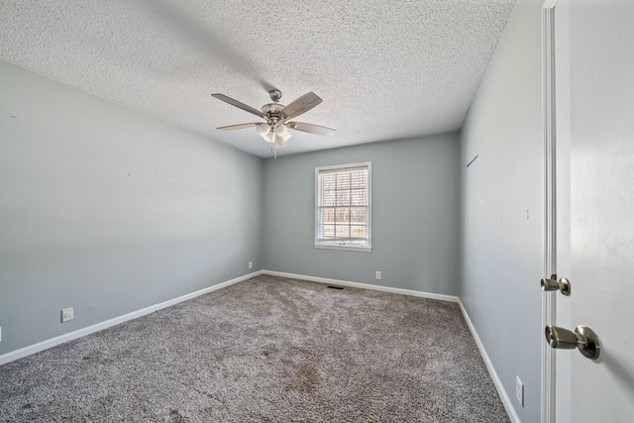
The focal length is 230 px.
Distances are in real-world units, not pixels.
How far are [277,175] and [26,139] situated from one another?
3.20 m

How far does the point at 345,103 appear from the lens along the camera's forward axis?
256cm

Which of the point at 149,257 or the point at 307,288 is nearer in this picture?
the point at 149,257

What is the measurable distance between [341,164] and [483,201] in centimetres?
247

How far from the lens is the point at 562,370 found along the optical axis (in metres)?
0.81

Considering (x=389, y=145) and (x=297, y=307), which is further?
(x=389, y=145)

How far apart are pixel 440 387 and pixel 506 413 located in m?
0.37

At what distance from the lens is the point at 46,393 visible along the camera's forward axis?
1.58 metres

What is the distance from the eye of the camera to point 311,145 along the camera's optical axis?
3947mm

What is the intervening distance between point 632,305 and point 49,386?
2.99m

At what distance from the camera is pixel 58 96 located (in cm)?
219

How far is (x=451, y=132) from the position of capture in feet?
11.0

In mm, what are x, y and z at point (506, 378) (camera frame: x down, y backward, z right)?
(1074, -1472, 1217)

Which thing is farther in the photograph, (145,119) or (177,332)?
(145,119)

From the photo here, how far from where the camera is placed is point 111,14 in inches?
57.4

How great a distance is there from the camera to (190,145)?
3.41 metres

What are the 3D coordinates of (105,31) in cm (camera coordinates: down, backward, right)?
(-125, -158, -146)

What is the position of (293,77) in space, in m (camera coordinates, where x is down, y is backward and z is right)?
(-1.20, -2.06, -0.21)

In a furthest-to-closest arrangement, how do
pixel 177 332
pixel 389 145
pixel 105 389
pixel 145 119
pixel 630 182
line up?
pixel 389 145
pixel 145 119
pixel 177 332
pixel 105 389
pixel 630 182

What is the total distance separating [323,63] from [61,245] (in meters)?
2.95

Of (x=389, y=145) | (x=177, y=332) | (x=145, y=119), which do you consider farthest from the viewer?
(x=389, y=145)

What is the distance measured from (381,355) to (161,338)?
7.03ft

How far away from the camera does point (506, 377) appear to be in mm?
1472
